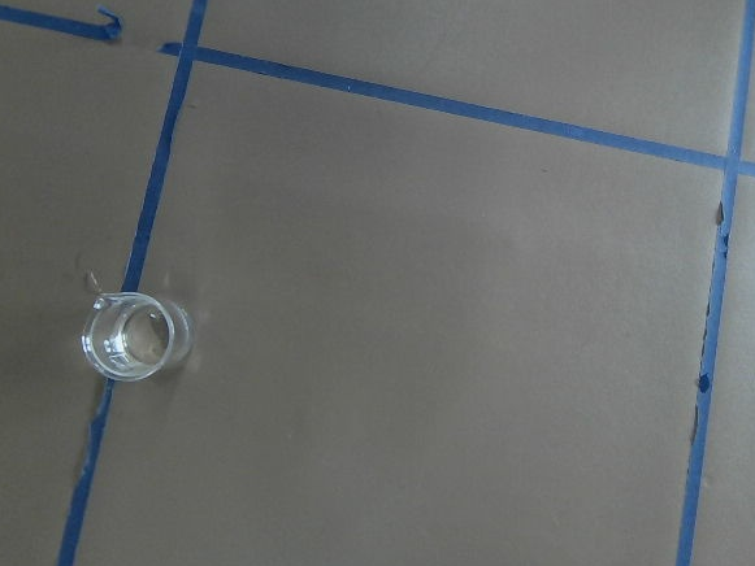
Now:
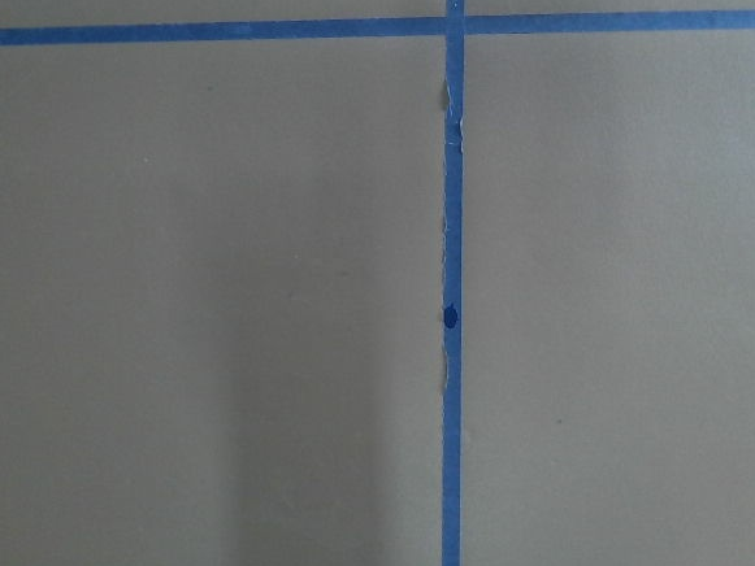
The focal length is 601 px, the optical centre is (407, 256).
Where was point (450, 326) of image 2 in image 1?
[703, 390]
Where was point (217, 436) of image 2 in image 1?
[505, 455]
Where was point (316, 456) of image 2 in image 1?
[585, 483]
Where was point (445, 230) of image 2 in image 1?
[708, 315]
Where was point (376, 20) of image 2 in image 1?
[677, 148]
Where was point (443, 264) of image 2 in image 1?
[704, 341]
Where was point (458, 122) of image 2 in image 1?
[726, 235]
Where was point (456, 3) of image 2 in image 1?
[735, 149]
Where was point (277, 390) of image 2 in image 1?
[561, 422]
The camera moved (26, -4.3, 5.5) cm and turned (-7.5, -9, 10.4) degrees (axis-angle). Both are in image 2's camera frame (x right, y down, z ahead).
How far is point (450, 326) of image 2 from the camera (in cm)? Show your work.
In image 1: (703, 390)
Lens distortion: small
Without the rotation = (703, 390) rotated by (7.5, 9, -10.4) degrees = (839, 250)
Disparity in x = 839 - 450 = 389 px
Pixels from centre = 839 - 407 = 432 px
Depth = (focal length * move right - pixels from centre * move ahead) / disparity = (601 * 26 - 432 * 5.5) / 389 = (15626 - 2376) / 389 = 13250 / 389 = 34.1 cm
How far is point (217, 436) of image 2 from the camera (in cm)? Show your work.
In image 1: (505, 455)
Lens distortion: small
Without the rotation = (505, 455) rotated by (7.5, 9, -10.4) degrees = (628, 348)
Disparity in x = 628 - 217 = 411 px
Pixels from centre = 628 - 407 = 221 px
Depth = (focal length * move right - pixels from centre * move ahead) / disparity = (601 * 26 - 221 * 5.5) / 411 = (15626 - 1215.5) / 411 = 14410.5 / 411 = 35.1 cm
